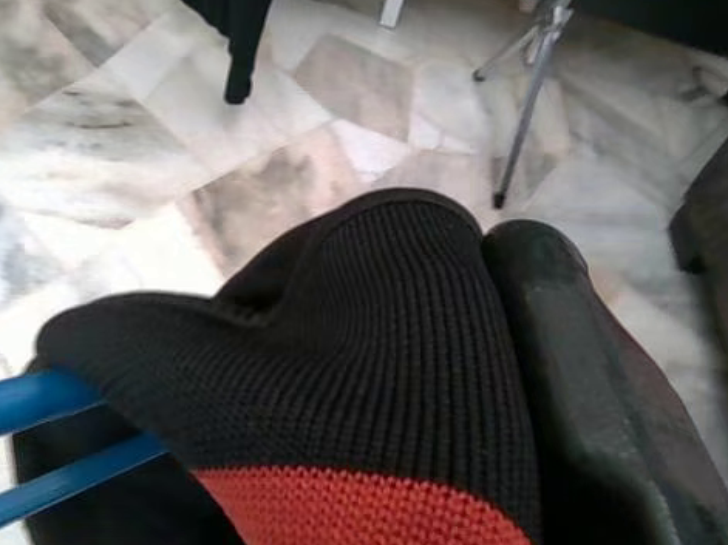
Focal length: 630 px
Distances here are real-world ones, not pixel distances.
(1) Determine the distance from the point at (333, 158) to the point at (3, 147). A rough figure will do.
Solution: 57 cm
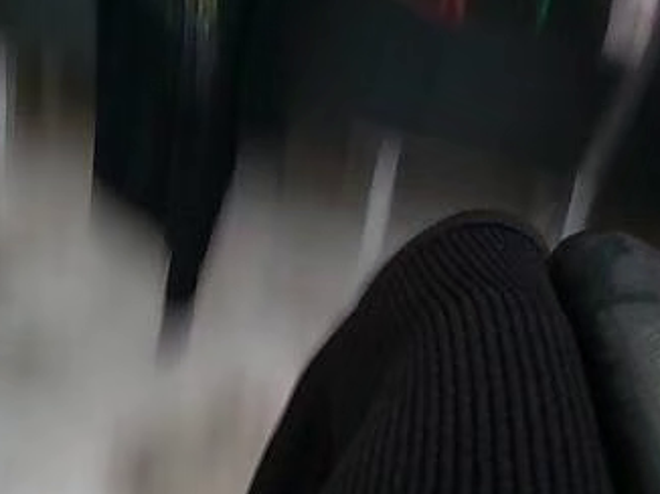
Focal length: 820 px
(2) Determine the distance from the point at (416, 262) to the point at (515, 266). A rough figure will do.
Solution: 1 cm
